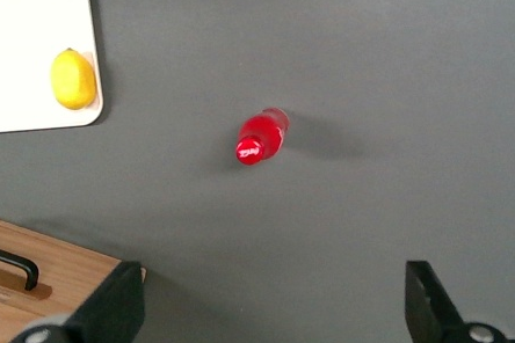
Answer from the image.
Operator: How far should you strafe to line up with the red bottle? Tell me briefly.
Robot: Roughly 30 mm to the left for the red bottle.
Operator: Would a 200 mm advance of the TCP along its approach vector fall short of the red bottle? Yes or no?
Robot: yes
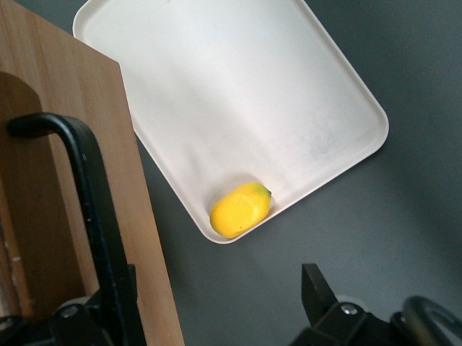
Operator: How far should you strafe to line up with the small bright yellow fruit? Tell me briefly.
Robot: Roughly 19 mm to the right for the small bright yellow fruit.
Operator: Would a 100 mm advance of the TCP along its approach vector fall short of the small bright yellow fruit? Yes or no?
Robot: yes
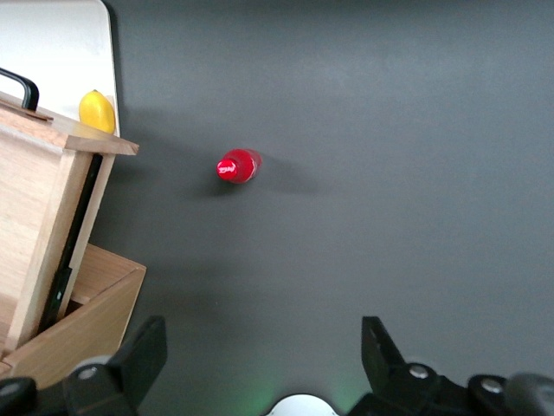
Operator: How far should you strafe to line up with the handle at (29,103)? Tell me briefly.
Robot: Roughly 261 mm to the left for the handle at (29,103).
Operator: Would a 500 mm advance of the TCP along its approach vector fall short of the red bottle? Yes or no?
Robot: no
